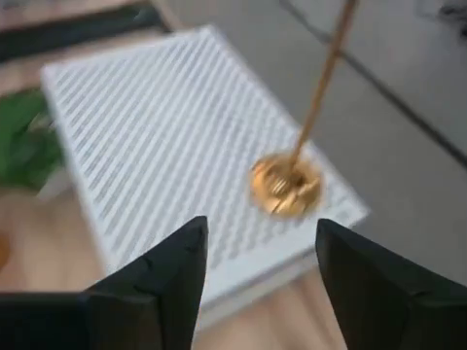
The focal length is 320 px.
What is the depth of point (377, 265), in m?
0.07
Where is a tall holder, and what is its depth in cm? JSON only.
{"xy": [287, 188], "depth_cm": 27.5}
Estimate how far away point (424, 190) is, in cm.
148.0
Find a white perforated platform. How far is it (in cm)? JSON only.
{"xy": [170, 118], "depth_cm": 32.9}
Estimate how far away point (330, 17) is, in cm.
228.5
